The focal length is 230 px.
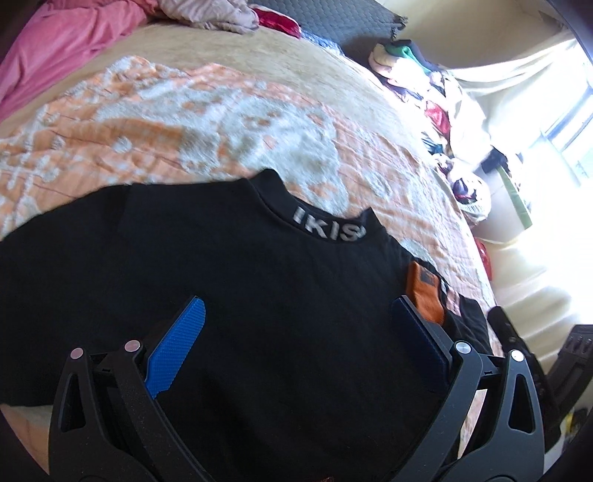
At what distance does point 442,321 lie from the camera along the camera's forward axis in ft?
0.726

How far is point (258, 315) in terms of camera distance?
0.156m

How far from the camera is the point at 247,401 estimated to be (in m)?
0.119

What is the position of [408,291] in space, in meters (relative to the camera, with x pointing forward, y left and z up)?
(0.242, -0.133, -0.065)

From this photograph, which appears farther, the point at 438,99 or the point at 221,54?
the point at 438,99

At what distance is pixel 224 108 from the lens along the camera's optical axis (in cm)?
27.2

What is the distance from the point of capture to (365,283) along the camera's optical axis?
0.220 metres

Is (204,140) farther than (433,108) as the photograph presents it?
No

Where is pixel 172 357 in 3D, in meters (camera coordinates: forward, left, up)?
(0.071, 0.049, -0.048)

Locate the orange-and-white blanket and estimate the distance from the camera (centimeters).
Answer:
[185,123], 21.6 centimeters

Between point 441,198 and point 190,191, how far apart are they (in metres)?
0.569

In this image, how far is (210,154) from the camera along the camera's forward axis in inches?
8.78

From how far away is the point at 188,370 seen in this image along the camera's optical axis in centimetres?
11.4

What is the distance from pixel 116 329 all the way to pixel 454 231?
1.943ft

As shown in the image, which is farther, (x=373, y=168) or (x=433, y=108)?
(x=433, y=108)

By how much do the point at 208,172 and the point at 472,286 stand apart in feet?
1.671

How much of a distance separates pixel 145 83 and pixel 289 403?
1.365 feet

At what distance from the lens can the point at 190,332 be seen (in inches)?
3.54
